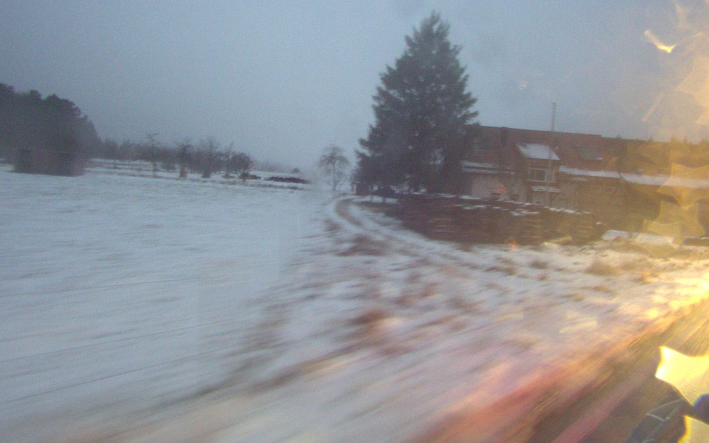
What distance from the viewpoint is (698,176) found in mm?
38893

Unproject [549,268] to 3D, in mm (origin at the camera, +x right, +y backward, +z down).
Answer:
(5753, -12161, 1330)

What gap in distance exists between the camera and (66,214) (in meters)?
14.3

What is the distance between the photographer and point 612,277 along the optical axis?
401 inches

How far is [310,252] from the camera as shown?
11.1 metres

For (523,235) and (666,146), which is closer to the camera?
(523,235)

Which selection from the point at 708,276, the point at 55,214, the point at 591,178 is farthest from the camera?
the point at 591,178

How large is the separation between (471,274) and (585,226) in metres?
14.4

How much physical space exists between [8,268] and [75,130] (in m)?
67.3

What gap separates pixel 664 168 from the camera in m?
39.4

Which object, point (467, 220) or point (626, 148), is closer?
point (467, 220)

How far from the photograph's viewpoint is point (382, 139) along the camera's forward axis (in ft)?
119

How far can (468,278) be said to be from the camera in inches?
380

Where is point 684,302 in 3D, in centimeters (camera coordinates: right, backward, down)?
(563, -712, 133)

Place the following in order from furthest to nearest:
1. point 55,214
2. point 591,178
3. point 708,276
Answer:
point 591,178
point 55,214
point 708,276

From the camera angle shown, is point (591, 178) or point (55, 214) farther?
point (591, 178)

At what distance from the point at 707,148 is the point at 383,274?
157 feet

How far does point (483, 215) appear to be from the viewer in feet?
57.9

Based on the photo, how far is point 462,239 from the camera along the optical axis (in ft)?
57.3

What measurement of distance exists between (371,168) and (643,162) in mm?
26143

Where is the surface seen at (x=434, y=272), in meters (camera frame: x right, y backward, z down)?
(2.00, -10.12, 1.23)

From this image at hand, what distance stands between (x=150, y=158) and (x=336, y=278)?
61.8 metres

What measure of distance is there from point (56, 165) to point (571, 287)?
51.1 metres
